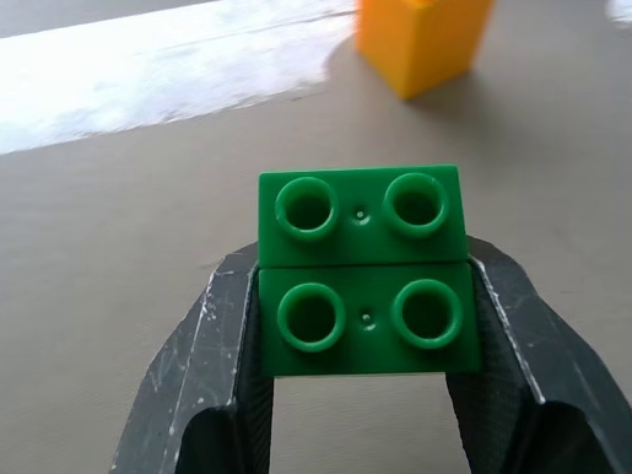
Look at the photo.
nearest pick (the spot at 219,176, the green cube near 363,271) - the green cube near 363,271
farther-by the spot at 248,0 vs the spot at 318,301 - 116 millimeters
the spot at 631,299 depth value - 126 millimeters
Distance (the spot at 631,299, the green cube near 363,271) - 91 millimeters
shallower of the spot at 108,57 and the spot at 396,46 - the spot at 396,46
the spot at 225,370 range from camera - 61 millimeters
